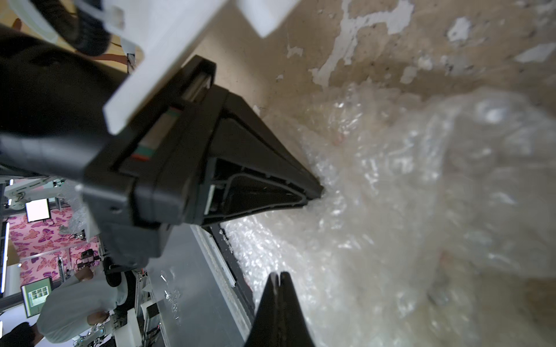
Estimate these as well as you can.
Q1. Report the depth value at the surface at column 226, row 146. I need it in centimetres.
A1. 8.6 cm

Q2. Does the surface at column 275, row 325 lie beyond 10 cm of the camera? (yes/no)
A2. no

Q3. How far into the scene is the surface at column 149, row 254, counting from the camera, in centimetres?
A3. 8.3 cm

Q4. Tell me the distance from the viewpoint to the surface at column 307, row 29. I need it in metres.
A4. 0.135 m

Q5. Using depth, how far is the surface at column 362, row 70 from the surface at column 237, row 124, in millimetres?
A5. 79 mm

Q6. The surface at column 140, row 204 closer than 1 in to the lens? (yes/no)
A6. no

